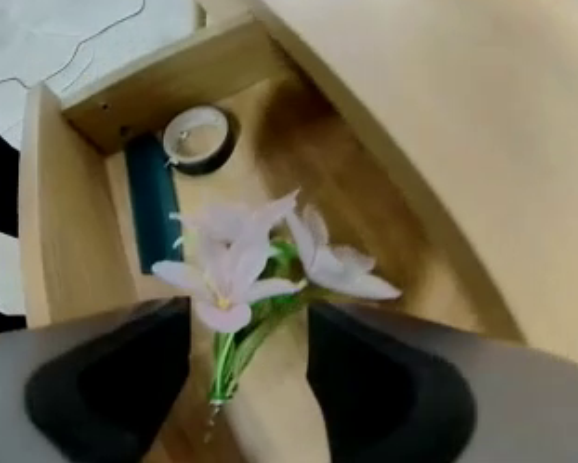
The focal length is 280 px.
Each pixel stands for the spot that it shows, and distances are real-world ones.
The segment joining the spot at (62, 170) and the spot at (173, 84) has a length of 0.10 m.
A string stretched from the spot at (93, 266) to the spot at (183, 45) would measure 0.16 m.
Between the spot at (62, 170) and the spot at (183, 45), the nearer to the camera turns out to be the spot at (62, 170).
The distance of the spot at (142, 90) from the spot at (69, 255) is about 0.13 m.
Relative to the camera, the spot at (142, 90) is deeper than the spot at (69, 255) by 0.05 m.
